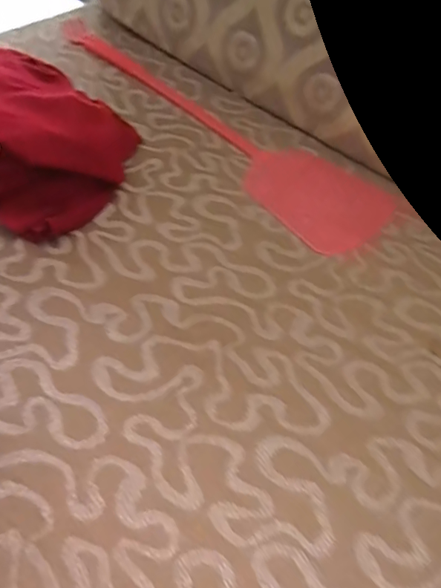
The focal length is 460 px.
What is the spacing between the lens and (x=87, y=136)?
1.561ft

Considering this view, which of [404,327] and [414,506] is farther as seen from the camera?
[404,327]

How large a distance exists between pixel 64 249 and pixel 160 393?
0.620 ft

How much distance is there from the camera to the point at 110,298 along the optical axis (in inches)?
16.40

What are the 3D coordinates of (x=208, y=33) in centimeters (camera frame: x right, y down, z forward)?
(-1.5, -33.5, 58.6)

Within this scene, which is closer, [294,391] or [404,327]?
[294,391]

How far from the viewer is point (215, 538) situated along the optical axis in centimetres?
30.7

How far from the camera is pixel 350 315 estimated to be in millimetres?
422

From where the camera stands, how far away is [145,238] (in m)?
0.465

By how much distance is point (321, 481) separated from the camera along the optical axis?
33.5cm

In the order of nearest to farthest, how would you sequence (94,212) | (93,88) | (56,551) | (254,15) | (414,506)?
(56,551) → (414,506) → (94,212) → (254,15) → (93,88)

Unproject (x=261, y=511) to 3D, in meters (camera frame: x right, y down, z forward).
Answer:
(0.029, 0.152, 0.319)

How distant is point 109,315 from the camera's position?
40.3 cm

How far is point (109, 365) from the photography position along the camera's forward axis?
372mm

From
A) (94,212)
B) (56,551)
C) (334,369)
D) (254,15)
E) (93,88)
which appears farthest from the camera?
(93,88)

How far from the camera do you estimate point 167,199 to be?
499 millimetres

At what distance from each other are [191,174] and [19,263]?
0.696 feet

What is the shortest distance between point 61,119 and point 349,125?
0.323 metres

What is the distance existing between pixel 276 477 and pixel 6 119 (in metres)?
0.393

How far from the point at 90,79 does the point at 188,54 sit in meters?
0.141

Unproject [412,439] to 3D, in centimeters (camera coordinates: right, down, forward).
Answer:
(15.1, 11.4, 36.0)

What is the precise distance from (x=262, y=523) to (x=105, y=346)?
0.184m

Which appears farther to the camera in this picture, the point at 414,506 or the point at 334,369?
the point at 334,369
